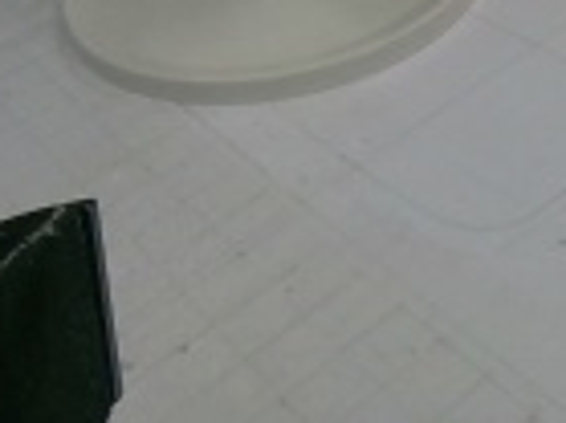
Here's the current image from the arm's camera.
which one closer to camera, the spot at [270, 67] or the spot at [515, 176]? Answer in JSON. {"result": "spot at [515, 176]"}
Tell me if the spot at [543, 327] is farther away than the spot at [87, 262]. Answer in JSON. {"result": true}
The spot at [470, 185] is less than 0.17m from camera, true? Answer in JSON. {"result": false}
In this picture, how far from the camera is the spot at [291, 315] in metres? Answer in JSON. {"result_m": 0.293}
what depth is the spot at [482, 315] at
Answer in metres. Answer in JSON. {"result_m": 0.276}
